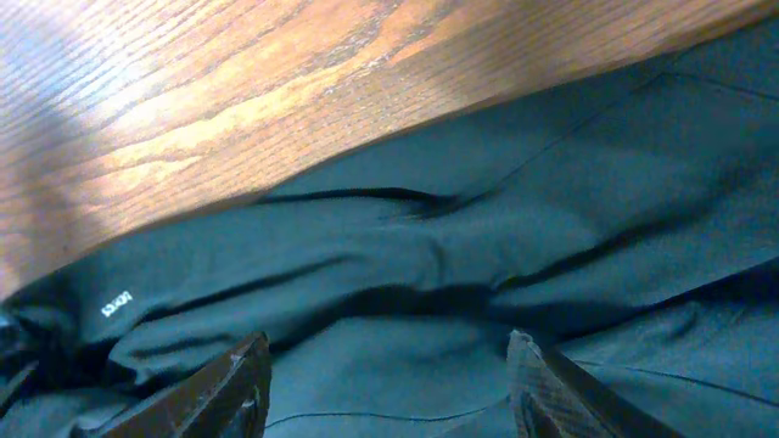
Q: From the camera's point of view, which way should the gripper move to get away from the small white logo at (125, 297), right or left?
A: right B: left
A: A
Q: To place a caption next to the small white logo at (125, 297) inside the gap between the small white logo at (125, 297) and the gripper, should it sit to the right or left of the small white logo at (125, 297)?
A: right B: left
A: A
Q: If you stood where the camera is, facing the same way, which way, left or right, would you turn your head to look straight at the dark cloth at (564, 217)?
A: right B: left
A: A
